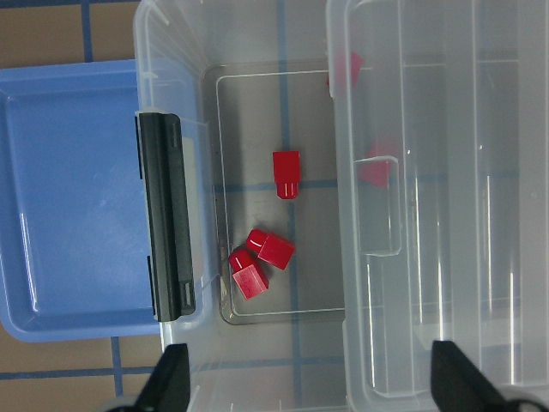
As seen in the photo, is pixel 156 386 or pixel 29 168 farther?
pixel 29 168

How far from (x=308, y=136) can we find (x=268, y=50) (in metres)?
0.112

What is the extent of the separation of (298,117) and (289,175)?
8.2cm

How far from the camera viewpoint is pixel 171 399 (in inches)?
4.84

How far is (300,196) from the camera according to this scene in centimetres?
50.5

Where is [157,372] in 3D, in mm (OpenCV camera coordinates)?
(-37, 51, 124)

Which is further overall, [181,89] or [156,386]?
[181,89]

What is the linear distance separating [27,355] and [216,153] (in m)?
0.364

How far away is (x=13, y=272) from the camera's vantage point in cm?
49.1

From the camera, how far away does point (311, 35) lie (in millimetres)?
437

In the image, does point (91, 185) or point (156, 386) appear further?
point (91, 185)

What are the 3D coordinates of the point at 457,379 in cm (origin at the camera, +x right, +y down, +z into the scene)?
(5.6, 5.3, 12.3)

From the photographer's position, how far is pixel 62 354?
0.520 meters

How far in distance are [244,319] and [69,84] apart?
1.183 ft

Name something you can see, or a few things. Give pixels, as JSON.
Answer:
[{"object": "lid", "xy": [446, 215]}]

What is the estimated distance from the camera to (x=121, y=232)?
0.505m

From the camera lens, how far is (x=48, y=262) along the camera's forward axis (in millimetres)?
507

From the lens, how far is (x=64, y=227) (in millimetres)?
503
